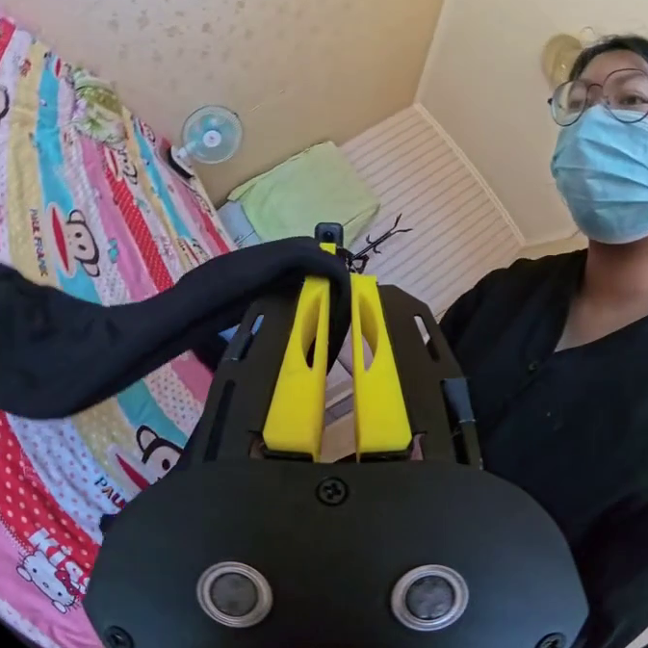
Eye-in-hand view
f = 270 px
The depth of the spot at pixel (278, 101) is 4.3 feet.
Measured from the camera, the spot at pixel (179, 186) is 3.6 feet away.
In this image, the depth of the spot at pixel (440, 132) is roughly 6.7 feet.
The image puts the spot at pixel (301, 99) at a depth of 4.5 feet.
In this photo, of the spot at pixel (231, 74) and the spot at pixel (298, 129), the one closer to the camera is the spot at pixel (231, 74).
The spot at pixel (335, 139) lies at roughly 6.7 feet from the camera.
